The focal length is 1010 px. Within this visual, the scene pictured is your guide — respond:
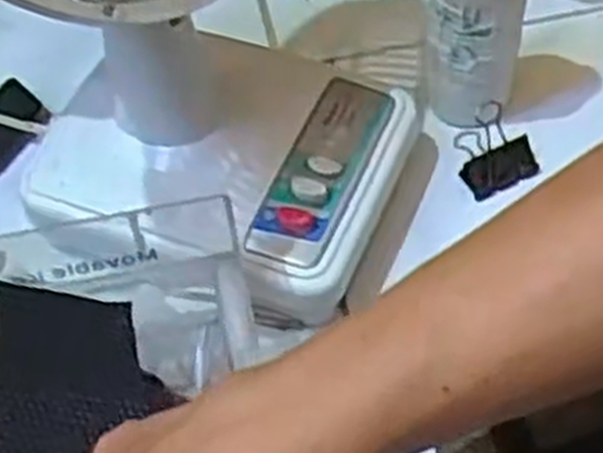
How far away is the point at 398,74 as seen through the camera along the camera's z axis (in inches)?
23.92

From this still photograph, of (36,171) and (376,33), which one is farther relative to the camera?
(376,33)

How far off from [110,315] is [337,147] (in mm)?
143

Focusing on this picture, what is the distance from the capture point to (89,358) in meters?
0.440

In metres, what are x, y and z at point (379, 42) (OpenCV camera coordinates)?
(0.047, -0.112, 0.620)

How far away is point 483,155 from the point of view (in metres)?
0.543

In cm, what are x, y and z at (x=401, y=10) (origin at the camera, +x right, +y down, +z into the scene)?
(6.2, -13.4, 63.1)

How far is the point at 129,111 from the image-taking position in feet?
1.701

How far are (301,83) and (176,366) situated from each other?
0.167 metres

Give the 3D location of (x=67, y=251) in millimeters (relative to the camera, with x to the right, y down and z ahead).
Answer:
(-102, 11, 449)

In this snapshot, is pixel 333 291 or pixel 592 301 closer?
pixel 592 301

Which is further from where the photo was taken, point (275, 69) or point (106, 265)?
point (275, 69)

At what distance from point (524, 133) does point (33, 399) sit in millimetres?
291

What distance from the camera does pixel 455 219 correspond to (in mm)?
544

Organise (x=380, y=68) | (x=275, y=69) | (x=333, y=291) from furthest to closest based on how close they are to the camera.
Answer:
(x=380, y=68), (x=275, y=69), (x=333, y=291)

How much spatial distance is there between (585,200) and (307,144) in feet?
0.748

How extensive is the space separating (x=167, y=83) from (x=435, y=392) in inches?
11.31

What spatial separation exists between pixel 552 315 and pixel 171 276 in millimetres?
217

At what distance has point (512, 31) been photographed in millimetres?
517

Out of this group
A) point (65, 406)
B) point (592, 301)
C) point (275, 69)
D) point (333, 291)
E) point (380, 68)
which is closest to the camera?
point (592, 301)

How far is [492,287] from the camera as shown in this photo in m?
0.294

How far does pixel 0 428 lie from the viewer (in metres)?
0.427

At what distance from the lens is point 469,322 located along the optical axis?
292mm
